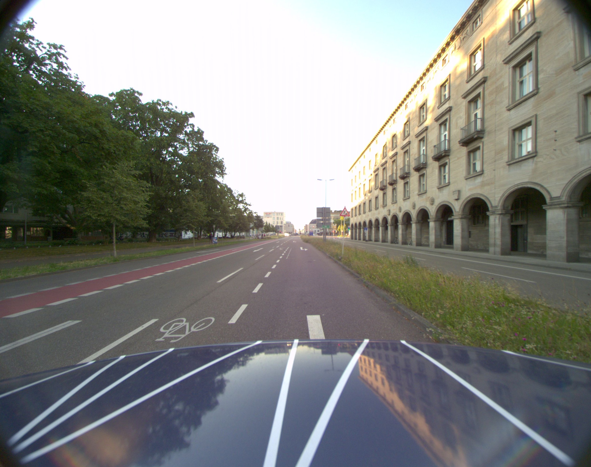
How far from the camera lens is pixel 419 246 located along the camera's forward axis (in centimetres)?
2596

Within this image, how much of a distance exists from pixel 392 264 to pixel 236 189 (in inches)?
2359

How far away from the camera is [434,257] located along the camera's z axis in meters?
15.9

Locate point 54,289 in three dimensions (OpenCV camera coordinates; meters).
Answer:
(-8.24, 1.83, 7.05)

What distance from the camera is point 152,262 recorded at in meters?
13.6

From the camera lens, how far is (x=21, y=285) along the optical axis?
7.80 m

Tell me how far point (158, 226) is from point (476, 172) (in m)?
34.8

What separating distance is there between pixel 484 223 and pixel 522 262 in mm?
9614

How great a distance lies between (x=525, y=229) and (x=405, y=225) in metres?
13.4

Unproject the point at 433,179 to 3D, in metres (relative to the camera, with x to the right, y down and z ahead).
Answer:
(14.92, -6.15, 22.58)

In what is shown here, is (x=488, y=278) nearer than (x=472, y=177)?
Yes

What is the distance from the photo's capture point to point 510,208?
58.3ft

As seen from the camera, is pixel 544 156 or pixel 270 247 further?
pixel 270 247

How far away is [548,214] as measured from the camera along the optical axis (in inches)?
478

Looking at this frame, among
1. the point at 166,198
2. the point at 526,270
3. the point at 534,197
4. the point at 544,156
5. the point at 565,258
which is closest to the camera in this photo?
the point at 526,270

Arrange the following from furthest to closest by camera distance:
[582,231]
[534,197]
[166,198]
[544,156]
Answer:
[166,198], [534,197], [582,231], [544,156]

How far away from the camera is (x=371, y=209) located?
42.1m

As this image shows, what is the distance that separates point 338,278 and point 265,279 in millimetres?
2687

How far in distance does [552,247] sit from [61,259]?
30.6 m

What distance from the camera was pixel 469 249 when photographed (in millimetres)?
20839

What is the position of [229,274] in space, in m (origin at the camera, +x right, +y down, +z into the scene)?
(-2.86, 1.67, 8.90)

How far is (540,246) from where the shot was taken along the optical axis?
1558cm
